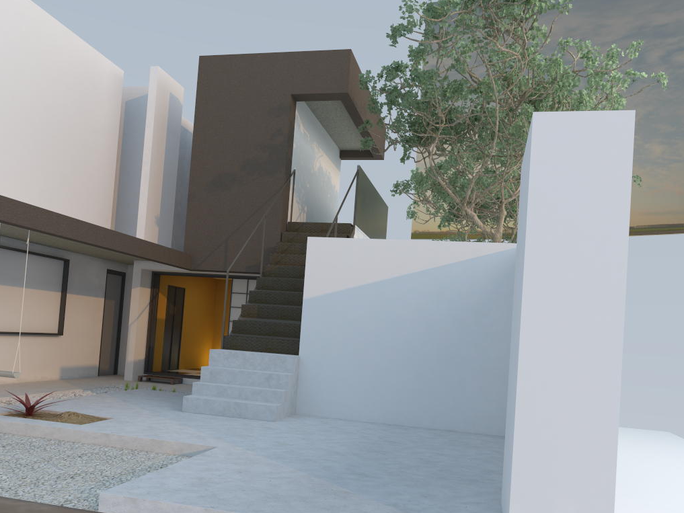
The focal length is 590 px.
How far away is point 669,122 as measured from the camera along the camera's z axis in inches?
727

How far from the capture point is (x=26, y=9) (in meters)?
9.29

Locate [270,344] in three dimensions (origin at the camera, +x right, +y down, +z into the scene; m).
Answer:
(-0.94, 1.15, 7.69)

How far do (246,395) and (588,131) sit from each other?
5.05 metres

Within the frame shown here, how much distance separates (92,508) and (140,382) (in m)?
7.35

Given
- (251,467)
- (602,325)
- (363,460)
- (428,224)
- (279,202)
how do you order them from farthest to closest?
(428,224) > (279,202) > (363,460) > (251,467) > (602,325)

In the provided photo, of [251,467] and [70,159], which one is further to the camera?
[70,159]

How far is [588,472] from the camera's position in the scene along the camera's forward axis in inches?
111

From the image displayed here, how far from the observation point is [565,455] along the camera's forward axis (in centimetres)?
285

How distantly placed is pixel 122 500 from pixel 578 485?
2520 mm

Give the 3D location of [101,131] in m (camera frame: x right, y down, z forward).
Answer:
(-4.35, -2.25, 11.03)

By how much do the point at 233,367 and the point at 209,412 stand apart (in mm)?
778

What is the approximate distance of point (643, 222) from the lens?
60.4 feet

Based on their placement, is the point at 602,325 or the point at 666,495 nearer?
the point at 602,325

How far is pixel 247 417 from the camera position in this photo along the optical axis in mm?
6644

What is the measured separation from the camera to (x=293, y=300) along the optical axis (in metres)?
8.49

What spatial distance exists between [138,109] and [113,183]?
5.95 ft

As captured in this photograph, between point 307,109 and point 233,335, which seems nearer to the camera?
point 233,335

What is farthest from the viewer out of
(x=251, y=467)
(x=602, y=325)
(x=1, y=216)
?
(x=1, y=216)

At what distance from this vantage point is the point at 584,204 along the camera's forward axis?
9.89ft

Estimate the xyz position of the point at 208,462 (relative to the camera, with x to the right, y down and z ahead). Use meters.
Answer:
(-1.01, 1.55, 4.36)

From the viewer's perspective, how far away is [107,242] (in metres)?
8.04

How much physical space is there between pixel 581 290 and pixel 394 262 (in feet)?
14.3
